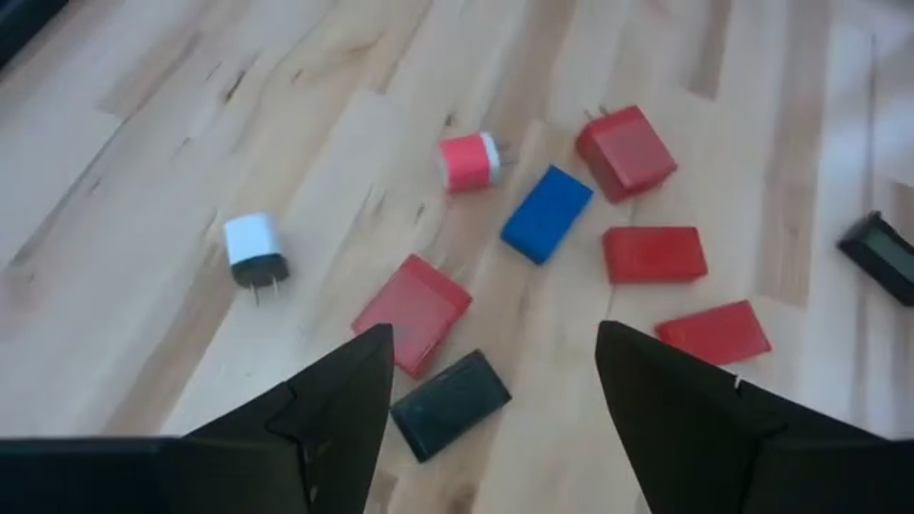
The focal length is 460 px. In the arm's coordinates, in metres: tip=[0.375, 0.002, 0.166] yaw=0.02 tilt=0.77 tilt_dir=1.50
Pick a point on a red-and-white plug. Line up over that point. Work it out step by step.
Red-and-white plug: at (469, 162)
Going straight down, the gripper lands at: (454, 413)
Offset right in the picture ≈ 0.007 m
Offset up in the picture ≈ 0.152 m
Picture right, in the arm's axes = (cos(yaw), sin(yaw)) = (cos(0.02), sin(0.02)) = (1.000, 0.020)
Picture up, in the arm's axes = (-sin(yaw), cos(yaw)) = (-0.020, 1.000)
Move = offset right * picture right + offset up * picture up = 0.007 * (1.000, 0.020) + 0.152 * (-0.020, 1.000) = (0.004, 0.152) m
Target = tip + move = (0.375, 0.002) + (0.004, 0.152) = (0.379, 0.154) m
Length of the move = sqrt(0.004^2 + 0.152^2) = 0.152 m
Already lined up (within 0.02 m)? 0.152 >= 0.02, so no
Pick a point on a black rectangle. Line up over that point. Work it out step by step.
Black rectangle: at (450, 404)
Going straight down, the gripper lands at: (454, 413)
Offset right in the picture ≈ -0.002 m
Offset up in the picture ≈ 0.005 m
Picture right, in the arm's axes = (cos(yaw), sin(yaw)) = (cos(0.02), sin(0.02)) = (1.000, 0.020)
Picture up, in the arm's axes = (-sin(yaw), cos(yaw)) = (-0.020, 1.000)
Move = offset right * picture right + offset up * picture up = -0.002 * (1.000, 0.020) + 0.005 * (-0.020, 1.000) = (-0.002, 0.005) m
Target = tip + move = (0.375, 0.002) + (-0.002, 0.005) = (0.373, 0.007) m
Length of the move = sqrt((-0.002)^2 + 0.005^2) = 0.005 m
Already lined up (within 0.02 m)? 0.005 < 0.02, so yes
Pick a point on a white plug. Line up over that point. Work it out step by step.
White plug: at (257, 250)
Going straight down, the gripper lands at: (454, 413)
Offset right in the picture ≈ -0.112 m
Offset up in the picture ≈ 0.084 m
Picture right, in the arm's axes = (cos(yaw), sin(yaw)) = (cos(0.02), sin(0.02)) = (1.000, 0.020)
Picture up, in the arm's axes = (-sin(yaw), cos(yaw)) = (-0.020, 1.000)
Move = offset right * picture right + offset up * picture up = -0.112 * (1.000, 0.020) + 0.084 * (-0.020, 1.000) = (-0.114, 0.082) m
Target = tip + move = (0.375, 0.002) + (-0.114, 0.082) = (0.261, 0.084) m
Length of the move = sqrt((-0.114)^2 + 0.082^2) = 0.140 m
Already lined up (within 0.02 m)? 0.140 >= 0.02, so no
